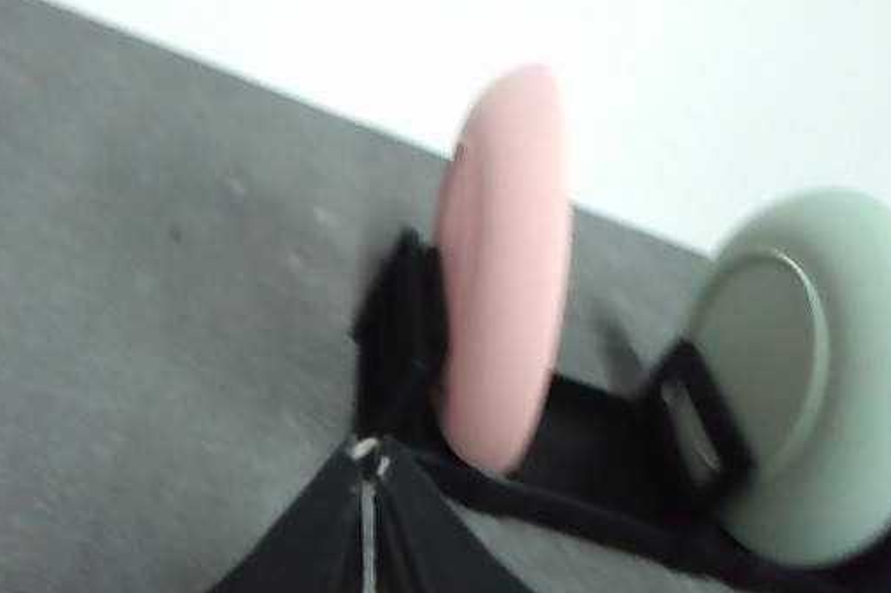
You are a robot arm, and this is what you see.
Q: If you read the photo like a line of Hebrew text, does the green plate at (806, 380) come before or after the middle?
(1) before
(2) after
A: 1
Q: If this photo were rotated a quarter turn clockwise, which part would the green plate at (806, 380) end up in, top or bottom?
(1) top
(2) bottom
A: 2
